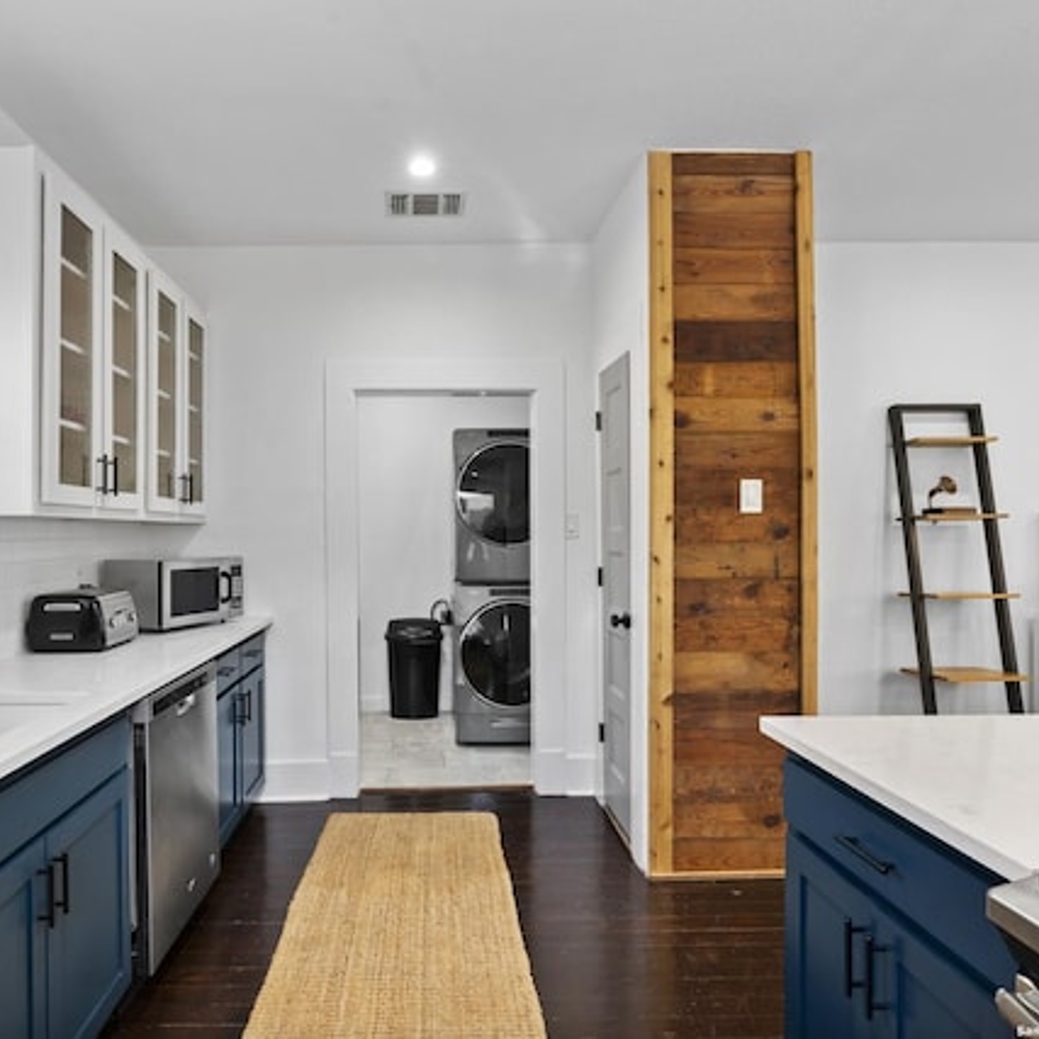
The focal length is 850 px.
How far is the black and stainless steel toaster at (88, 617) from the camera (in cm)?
286.5
